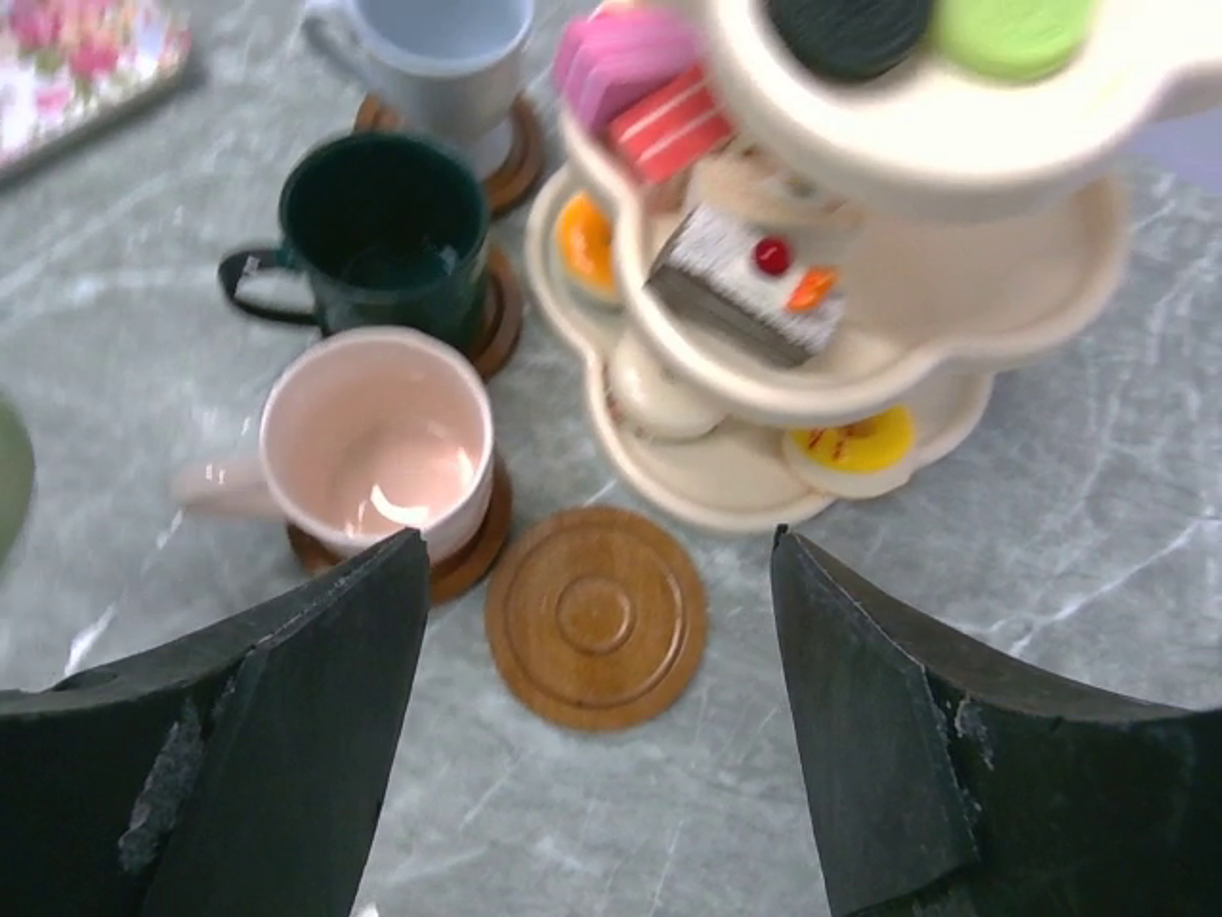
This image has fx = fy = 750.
If the camera pans right, does the mug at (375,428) leave the frame later or earlier than whatever is at the centre right now?
Earlier.
Would tapping the mug from the right move it closer to the middle of the image?
No.
